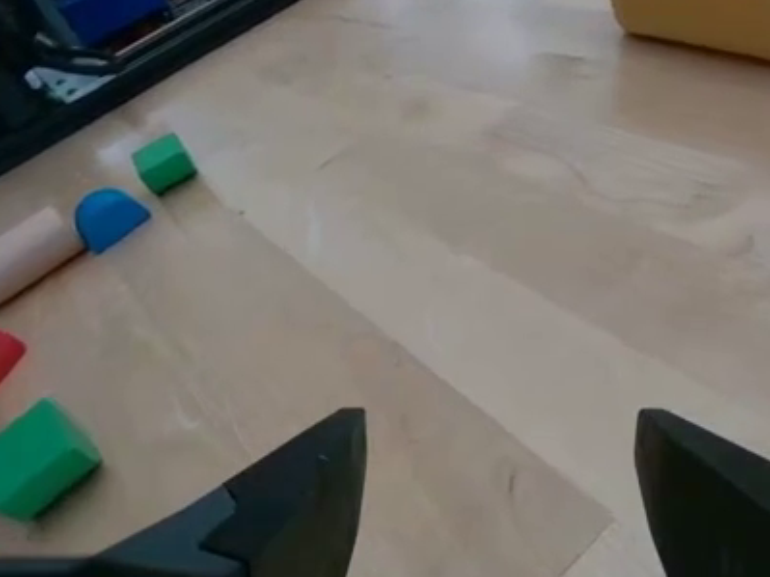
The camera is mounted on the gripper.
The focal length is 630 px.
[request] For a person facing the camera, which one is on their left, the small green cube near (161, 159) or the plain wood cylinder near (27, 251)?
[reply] The small green cube
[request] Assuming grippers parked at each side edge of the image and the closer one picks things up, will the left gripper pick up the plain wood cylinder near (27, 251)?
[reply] Yes
